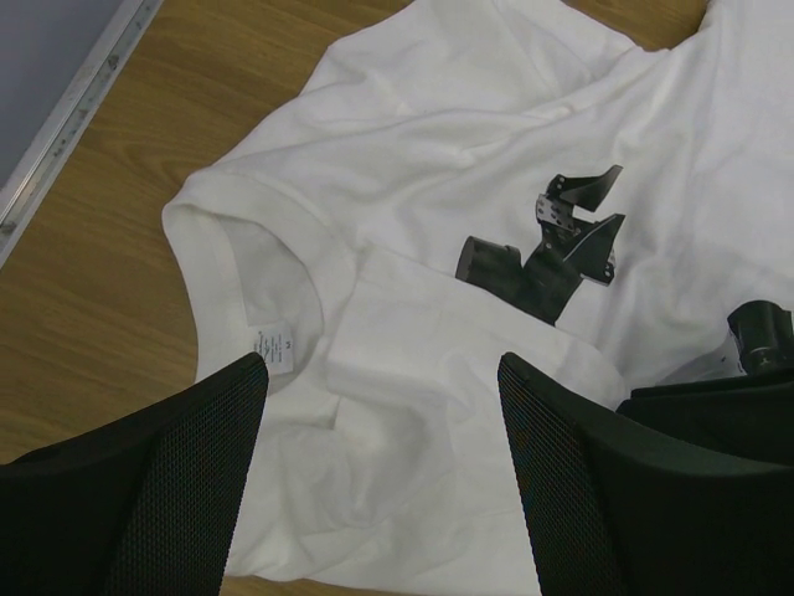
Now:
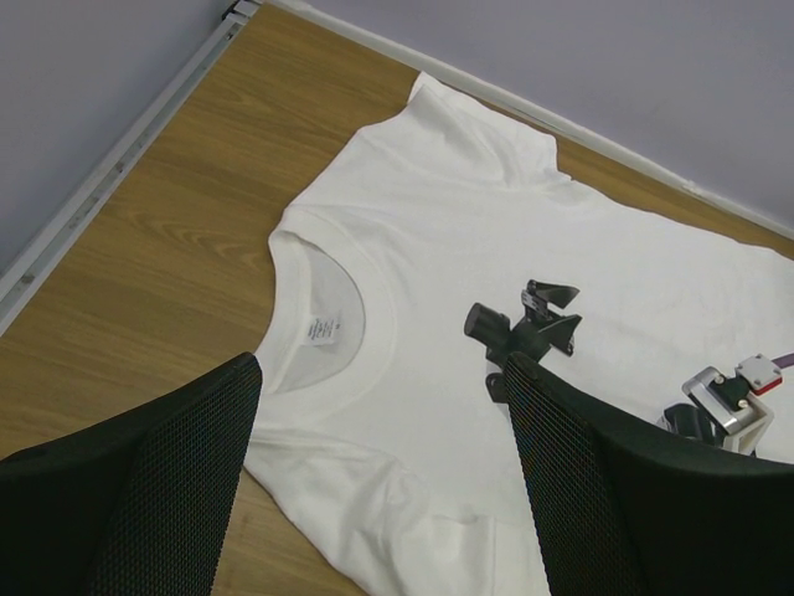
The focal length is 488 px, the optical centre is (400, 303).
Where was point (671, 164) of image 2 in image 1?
out of view
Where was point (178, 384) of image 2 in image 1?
[178, 389]
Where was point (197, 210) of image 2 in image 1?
[207, 138]
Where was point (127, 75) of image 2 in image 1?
out of view
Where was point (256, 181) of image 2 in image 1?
[288, 91]
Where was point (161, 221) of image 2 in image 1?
[159, 156]
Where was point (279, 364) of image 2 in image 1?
[305, 368]
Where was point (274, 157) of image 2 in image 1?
[316, 49]
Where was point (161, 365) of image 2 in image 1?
[159, 363]
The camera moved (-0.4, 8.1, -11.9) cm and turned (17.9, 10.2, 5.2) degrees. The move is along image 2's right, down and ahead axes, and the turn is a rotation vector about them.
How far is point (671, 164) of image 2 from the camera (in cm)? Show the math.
Same point in image 1: out of view, so can't triangulate
Depth by eye: about 61.5 cm
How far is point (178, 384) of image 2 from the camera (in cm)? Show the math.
Same point in image 1: (178, 389)
Lens distortion: small
Without the rotation = (178, 389) rotated by (-17.9, -10.2, -5.2) degrees = (42, 614)
Disparity in y = 614 - 384 = 230 px
Pixels from centre = 614 - 303 = 311 px
Depth = (focal length * move down - pixels from centre * move ahead) / disparity = (488 * 8.1 - 311 * (-11.9)) / 230 = (3952.8 - (-3700.9)) / 230 = 7653.7 / 230 = 33.3 cm
